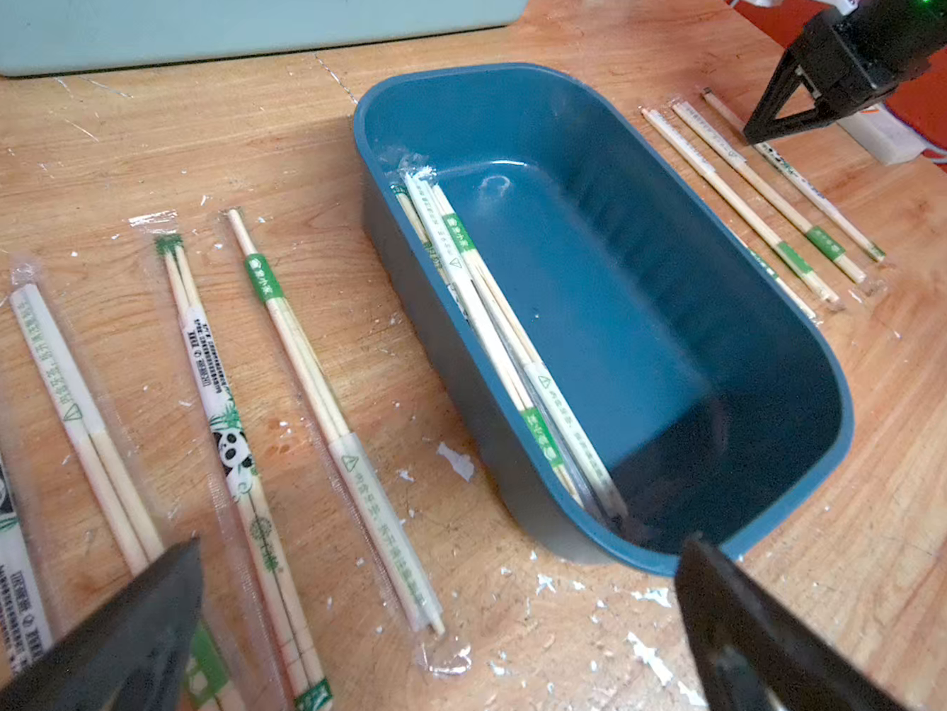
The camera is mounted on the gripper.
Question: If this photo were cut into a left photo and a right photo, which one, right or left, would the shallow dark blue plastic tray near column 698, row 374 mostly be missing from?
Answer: left

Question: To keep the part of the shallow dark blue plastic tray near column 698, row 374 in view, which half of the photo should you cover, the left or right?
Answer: left

